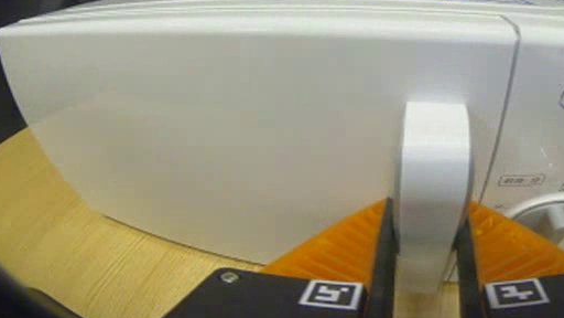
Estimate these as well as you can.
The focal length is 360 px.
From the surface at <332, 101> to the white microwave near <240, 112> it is 4.2 centimeters.
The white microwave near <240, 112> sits 15.3 centimeters from the camera.
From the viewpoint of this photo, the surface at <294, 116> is 14.4 centimeters away.
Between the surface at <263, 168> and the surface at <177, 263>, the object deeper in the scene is the surface at <177, 263>.
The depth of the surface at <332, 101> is 13.2 centimeters.
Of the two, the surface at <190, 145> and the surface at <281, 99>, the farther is the surface at <190, 145>.
